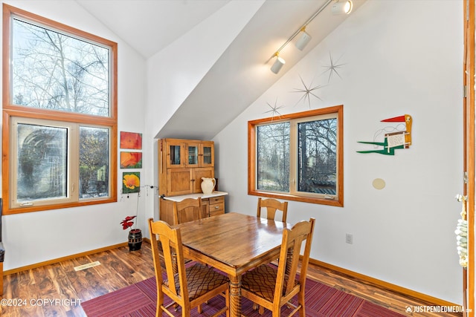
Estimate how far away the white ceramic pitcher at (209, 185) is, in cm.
400.4
